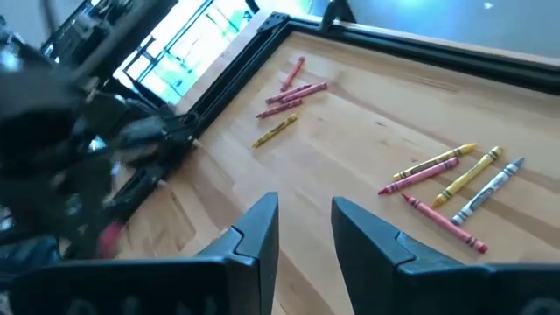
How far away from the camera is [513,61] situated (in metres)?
0.31

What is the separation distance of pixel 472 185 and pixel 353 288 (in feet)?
0.87

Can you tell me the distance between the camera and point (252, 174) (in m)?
0.46

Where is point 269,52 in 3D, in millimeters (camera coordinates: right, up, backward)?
(-32, 222, -599)

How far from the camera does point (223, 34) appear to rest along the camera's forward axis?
284.8 cm

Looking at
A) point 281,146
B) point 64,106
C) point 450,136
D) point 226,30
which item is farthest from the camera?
point 226,30

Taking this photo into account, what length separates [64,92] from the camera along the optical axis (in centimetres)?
19.9

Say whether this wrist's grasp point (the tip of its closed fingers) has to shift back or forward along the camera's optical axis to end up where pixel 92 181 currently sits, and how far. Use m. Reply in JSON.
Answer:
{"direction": "forward", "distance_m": 0.117}

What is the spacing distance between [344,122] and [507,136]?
19.2 cm

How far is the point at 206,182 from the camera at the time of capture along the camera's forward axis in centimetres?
51.0

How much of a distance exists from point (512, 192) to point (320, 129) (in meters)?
0.24

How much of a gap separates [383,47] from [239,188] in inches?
12.45

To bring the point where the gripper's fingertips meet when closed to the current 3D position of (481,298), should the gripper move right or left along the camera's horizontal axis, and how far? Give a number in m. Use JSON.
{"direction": "right", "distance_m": 0.016}

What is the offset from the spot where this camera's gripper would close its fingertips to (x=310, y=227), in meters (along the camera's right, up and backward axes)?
(0.021, -0.069, -0.252)

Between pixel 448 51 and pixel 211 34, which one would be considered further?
pixel 211 34

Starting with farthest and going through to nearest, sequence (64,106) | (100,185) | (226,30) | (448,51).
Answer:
(226,30), (448,51), (100,185), (64,106)

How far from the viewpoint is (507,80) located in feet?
1.05

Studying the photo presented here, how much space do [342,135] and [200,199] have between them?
0.27 meters

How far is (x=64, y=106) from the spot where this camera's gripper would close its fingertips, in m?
0.20

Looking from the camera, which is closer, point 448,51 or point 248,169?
point 448,51

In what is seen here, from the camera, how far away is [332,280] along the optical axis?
0.32 m

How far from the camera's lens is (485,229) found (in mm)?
265

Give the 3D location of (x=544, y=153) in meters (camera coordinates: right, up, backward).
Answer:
(0.249, 0.004, -0.269)

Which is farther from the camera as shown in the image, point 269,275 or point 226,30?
point 226,30

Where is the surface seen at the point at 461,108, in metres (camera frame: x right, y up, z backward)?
(0.208, 0.059, -0.332)

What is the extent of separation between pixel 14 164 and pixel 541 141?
0.45 m

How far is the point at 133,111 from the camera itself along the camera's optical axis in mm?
508
